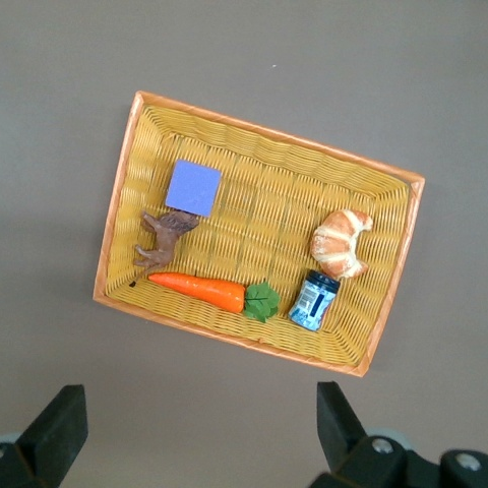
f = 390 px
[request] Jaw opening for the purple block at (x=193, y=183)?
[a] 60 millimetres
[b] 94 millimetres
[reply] a
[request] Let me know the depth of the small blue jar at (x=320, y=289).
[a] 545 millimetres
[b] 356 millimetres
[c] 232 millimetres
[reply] a
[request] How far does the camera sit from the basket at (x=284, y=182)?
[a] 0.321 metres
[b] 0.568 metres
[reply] b
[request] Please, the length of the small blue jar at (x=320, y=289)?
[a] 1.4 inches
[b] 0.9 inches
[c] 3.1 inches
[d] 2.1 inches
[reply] c
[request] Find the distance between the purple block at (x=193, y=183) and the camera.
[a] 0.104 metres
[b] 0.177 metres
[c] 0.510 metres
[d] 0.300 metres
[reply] c
